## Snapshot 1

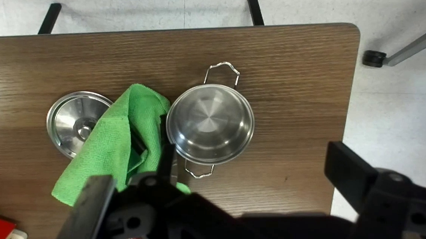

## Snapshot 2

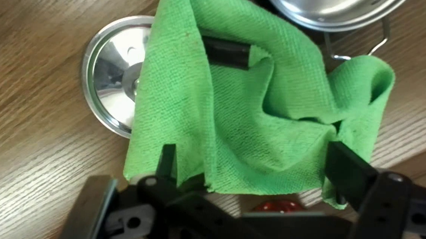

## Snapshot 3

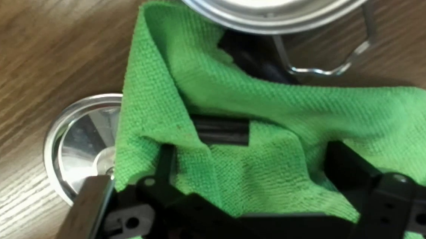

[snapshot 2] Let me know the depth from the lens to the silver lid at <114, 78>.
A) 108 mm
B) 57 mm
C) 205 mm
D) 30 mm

C)

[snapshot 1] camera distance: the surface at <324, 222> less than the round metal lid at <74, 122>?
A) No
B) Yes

B)

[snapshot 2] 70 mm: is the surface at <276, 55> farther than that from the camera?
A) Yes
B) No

A)

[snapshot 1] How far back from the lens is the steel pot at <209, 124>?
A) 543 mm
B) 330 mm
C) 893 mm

B)

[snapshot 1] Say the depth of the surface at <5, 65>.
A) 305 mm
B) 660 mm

A)

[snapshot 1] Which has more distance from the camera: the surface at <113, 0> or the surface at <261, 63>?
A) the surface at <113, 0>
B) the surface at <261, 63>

A)

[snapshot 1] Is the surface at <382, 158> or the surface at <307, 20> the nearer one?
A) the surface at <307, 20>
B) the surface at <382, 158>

A)

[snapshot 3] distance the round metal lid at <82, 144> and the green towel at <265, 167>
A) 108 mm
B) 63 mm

A)

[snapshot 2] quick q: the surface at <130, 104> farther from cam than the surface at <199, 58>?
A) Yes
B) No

A)

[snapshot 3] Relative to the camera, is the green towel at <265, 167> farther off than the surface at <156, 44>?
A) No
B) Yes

B)

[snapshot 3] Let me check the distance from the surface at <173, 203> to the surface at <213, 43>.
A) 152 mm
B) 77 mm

B)

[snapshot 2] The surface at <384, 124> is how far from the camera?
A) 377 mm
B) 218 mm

B)

